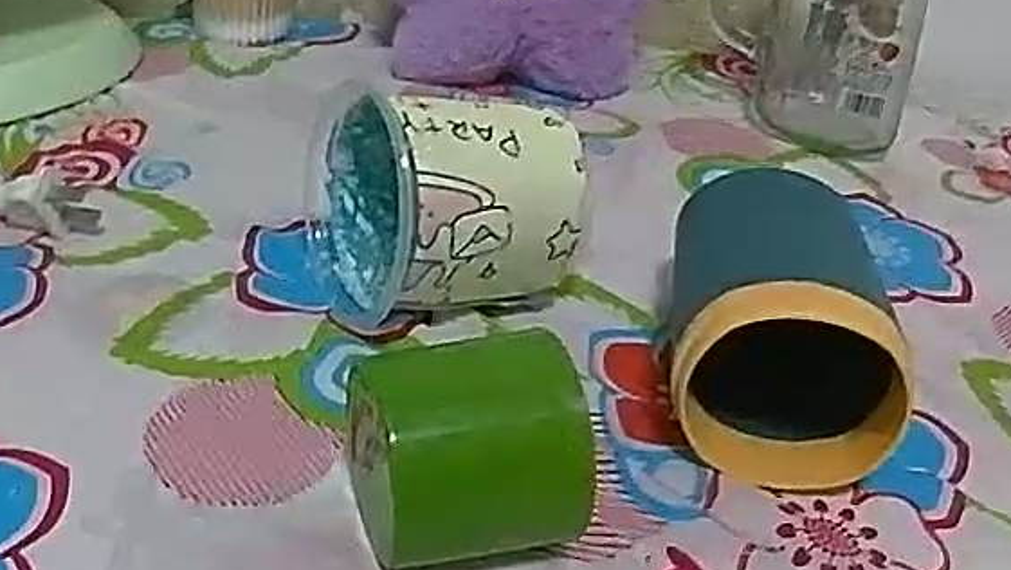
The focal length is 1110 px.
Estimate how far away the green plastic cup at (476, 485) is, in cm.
25.6
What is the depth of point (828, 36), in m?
0.45
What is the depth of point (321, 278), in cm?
36.8
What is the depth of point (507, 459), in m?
0.24
